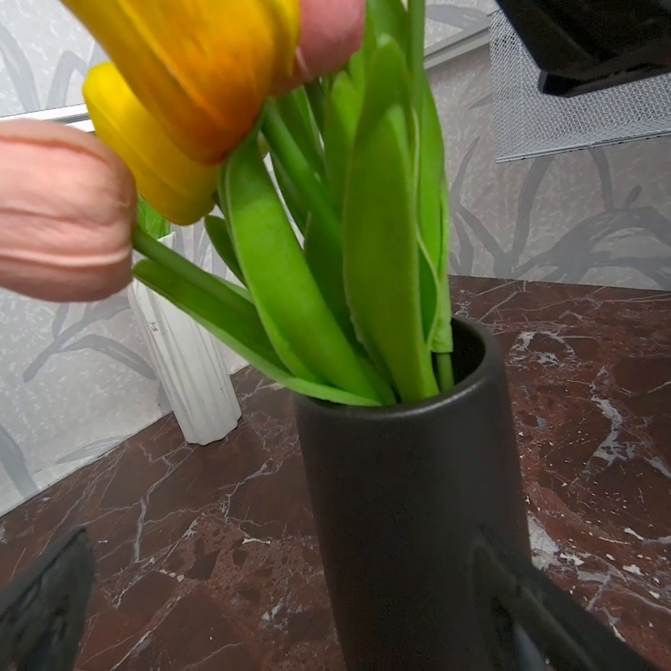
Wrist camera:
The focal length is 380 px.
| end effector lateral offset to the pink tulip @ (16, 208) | left: 50 mm |
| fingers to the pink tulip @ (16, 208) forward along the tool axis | 15 mm |
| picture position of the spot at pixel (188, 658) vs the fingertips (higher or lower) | lower |
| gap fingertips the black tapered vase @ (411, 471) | 43 mm |
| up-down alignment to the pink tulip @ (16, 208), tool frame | up: 75 mm |
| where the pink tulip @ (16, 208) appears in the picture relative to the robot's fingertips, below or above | above |
